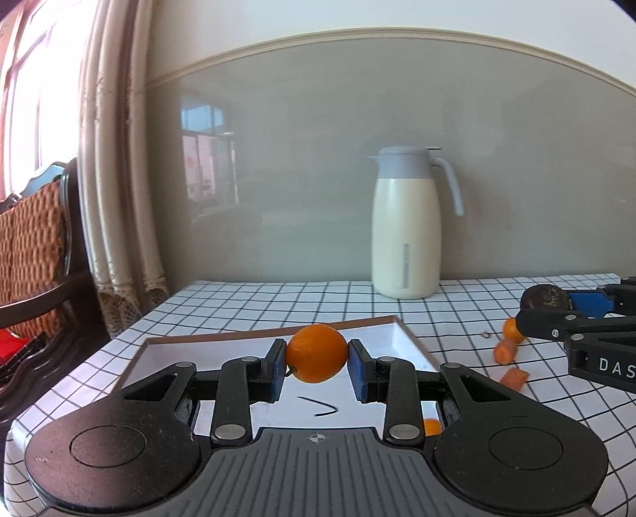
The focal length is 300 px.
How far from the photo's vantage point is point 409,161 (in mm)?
464

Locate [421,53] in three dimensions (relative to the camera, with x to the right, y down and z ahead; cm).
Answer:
(22.6, -47.8, 48.3)

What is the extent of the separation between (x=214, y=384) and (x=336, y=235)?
0.56 meters

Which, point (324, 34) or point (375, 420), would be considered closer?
point (375, 420)

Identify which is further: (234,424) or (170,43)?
(170,43)

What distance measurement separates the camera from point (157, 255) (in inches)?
26.26

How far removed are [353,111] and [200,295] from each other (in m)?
0.51

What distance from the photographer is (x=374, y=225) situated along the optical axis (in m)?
0.53

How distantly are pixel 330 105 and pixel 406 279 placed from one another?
389 millimetres

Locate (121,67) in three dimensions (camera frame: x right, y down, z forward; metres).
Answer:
(-0.493, -0.521, 0.482)

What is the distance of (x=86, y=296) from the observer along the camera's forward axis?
2.044 ft

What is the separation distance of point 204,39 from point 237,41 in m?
0.10

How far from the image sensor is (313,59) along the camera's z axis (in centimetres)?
52.7

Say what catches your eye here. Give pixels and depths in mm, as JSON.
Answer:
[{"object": "orange fruit", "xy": [317, 353], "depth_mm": 138}, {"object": "cream jug", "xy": [406, 227], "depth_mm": 488}, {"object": "white tray", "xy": [402, 338], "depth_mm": 350}]

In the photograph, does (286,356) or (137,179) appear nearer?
(286,356)

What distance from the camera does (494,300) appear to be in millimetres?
485

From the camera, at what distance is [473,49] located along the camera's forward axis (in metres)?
0.45

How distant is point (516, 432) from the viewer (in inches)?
2.04
